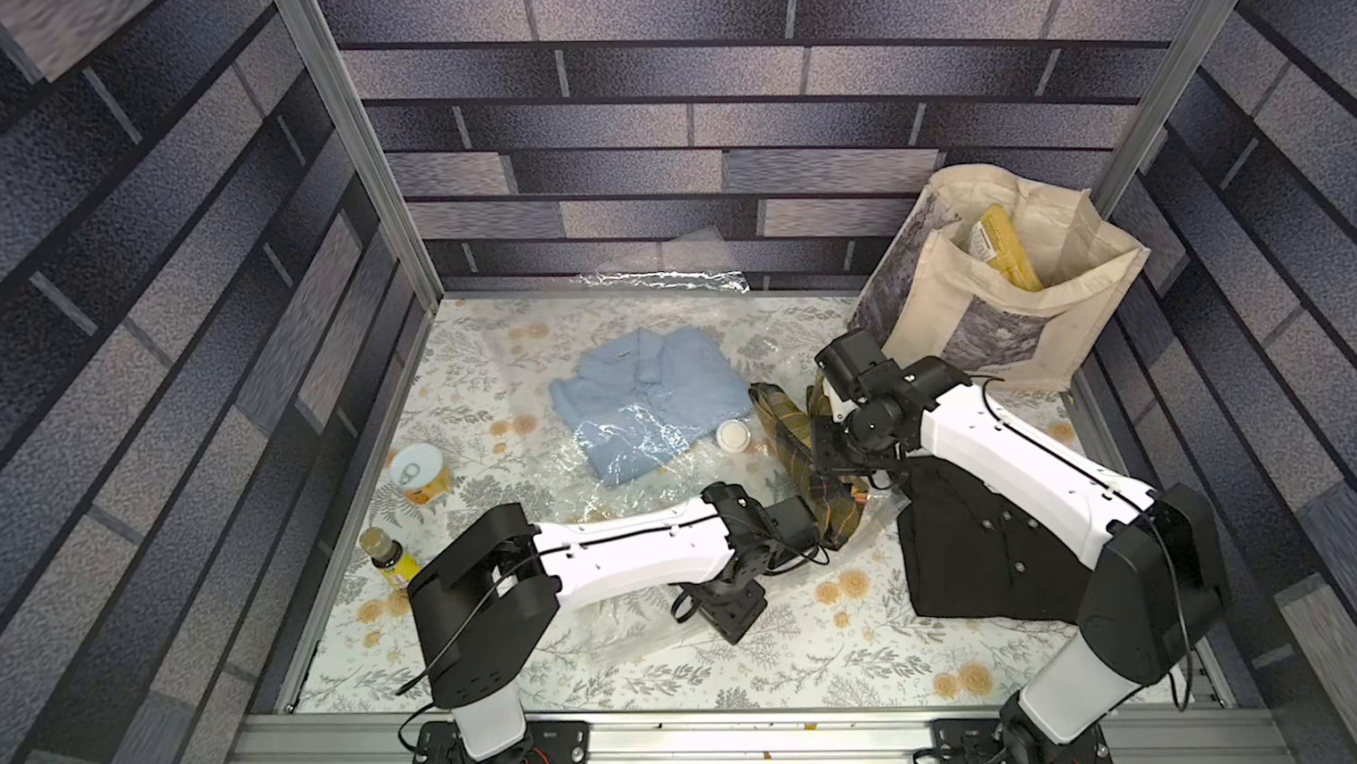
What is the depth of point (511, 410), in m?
1.06
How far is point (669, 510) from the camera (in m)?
0.57
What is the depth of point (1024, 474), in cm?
51.8
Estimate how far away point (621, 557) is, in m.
0.51
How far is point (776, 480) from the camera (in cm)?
98.9
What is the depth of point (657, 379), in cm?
107.5
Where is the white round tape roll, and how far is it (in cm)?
(415, 467), 93.4 cm
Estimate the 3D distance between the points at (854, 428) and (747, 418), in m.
0.33
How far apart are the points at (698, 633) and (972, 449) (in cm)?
47.0
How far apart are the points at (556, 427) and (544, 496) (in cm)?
12.4
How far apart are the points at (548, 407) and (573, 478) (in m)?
0.14
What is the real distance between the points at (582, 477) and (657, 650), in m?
0.28
